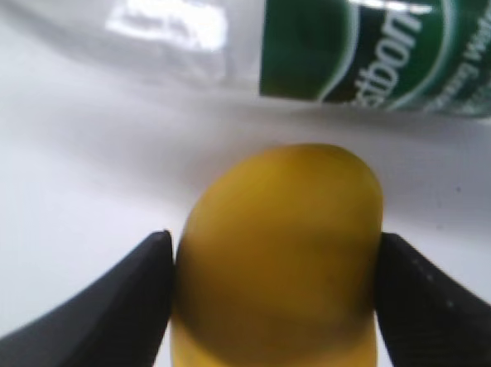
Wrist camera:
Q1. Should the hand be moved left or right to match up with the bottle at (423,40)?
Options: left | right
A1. right

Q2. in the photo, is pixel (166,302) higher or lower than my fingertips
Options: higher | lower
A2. lower

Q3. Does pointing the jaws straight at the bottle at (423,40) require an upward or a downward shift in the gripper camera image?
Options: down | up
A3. up

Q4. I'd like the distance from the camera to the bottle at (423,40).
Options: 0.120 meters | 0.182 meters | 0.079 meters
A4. 0.079 meters

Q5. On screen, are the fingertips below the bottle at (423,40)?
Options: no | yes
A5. yes

